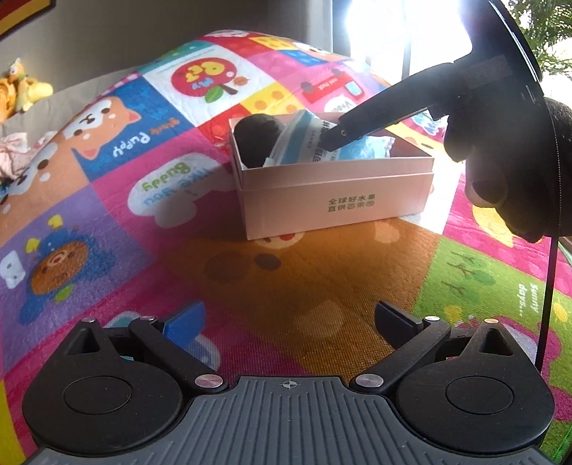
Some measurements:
[request] How much farther from the viewer is the spot at pixel [299, 66] than the spot at pixel [487, 337]?
A: 20.4 centimeters B: 44.4 centimeters
[reply] B: 44.4 centimeters
[request] depth from camera for the spot at pixel [382, 87]
A: 58.7 centimeters B: 120.7 centimeters
[reply] A: 58.7 centimeters
[request] Tell me which of the spot at pixel [365, 28] and the spot at pixel [514, 275] is more distant from the lens.
A: the spot at pixel [365, 28] B: the spot at pixel [514, 275]
[reply] A: the spot at pixel [365, 28]
[request] What's the camera depth reading for the spot at pixel [323, 7]?
A: 266.6 centimeters B: 130.0 centimeters C: 63.4 centimeters
[reply] C: 63.4 centimeters
[request] How far from the camera would you say the spot at pixel [140, 448] is?
A: 4.9 centimeters B: 3.5 centimeters C: 2.5 centimeters
[reply] B: 3.5 centimeters
